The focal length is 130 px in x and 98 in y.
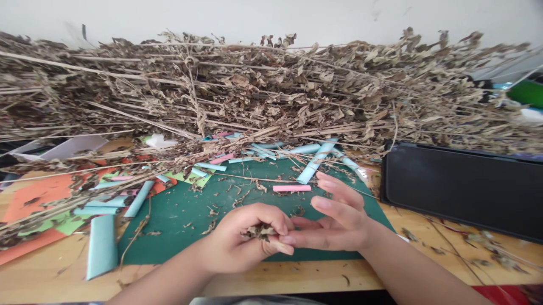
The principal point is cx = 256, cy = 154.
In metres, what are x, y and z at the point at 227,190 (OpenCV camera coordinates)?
(-0.059, 0.099, 0.276)

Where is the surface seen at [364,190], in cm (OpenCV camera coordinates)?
(21.7, 9.5, 26.9)

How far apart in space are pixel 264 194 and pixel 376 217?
199mm

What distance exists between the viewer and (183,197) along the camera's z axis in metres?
0.272

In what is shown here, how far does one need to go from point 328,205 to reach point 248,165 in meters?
0.234

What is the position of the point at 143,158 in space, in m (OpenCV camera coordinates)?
(-0.276, 0.015, 0.331)

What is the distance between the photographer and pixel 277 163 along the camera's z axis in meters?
0.317

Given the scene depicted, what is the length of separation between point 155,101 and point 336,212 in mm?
382

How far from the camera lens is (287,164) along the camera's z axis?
315mm

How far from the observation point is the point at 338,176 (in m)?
0.292

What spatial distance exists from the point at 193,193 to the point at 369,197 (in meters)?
0.346

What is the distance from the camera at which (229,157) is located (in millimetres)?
321

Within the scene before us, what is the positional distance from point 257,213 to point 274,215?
14 millimetres

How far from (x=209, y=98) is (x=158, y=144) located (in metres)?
0.200

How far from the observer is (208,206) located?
0.254 meters

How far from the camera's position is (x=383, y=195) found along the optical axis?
25.2cm

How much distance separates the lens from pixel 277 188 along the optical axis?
26.8cm

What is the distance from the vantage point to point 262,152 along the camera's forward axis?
320 mm

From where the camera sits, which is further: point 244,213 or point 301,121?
point 301,121

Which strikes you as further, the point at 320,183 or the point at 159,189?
the point at 159,189
